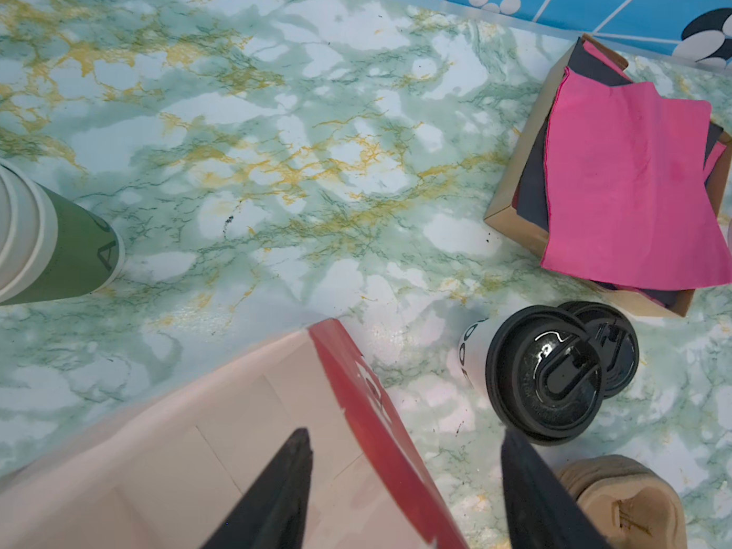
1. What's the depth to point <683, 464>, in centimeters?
Roughly 36.0 cm.
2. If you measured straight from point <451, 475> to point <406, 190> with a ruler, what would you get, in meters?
Best guess: 0.262 m.
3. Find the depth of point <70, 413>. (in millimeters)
Close to 323 mm.
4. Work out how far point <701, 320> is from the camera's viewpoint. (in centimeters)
The camera is 37.5 cm from point <701, 320>.
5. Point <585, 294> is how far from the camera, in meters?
It's about 0.366 m away.
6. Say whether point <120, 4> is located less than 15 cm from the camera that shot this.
No.
